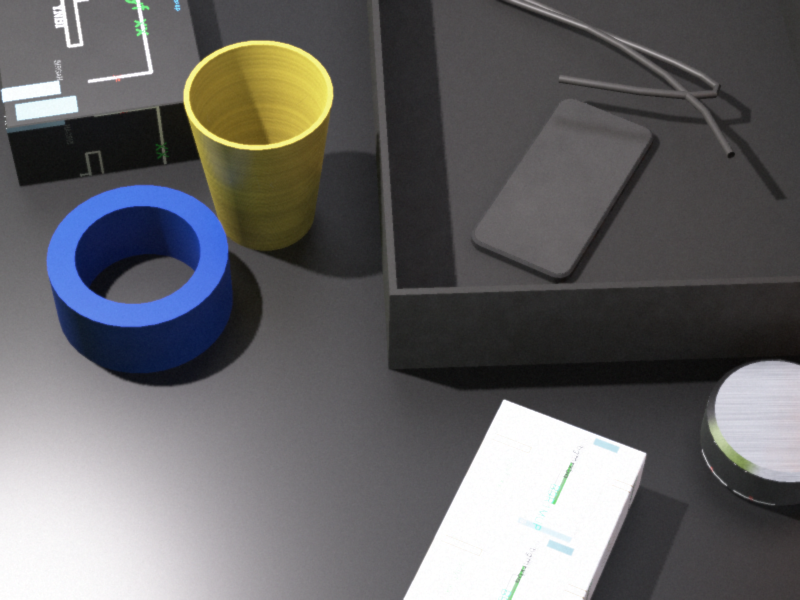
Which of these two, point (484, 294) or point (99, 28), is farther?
point (99, 28)

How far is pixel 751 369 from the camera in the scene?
1062mm

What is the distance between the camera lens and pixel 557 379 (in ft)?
3.604

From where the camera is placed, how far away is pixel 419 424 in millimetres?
1077

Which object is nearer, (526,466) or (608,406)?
(526,466)

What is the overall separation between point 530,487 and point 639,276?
0.643 feet

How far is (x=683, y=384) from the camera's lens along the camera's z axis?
1098 mm

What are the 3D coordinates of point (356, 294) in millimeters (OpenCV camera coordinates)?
(-27, -3, 1135)

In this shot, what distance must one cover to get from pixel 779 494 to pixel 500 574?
176 millimetres

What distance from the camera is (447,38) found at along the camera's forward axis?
4.159 feet

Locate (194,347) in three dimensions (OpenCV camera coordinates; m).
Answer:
(-0.125, 0.029, 1.096)

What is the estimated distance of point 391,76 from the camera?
1.245m

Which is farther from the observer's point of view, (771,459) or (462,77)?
(462,77)

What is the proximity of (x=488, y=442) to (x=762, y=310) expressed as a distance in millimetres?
187

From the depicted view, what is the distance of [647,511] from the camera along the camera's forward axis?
1.044 metres

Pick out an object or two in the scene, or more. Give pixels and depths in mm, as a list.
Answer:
- phone (562, 190): 1174 mm

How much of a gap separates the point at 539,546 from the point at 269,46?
0.352 meters

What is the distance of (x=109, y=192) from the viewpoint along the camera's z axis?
1.119m
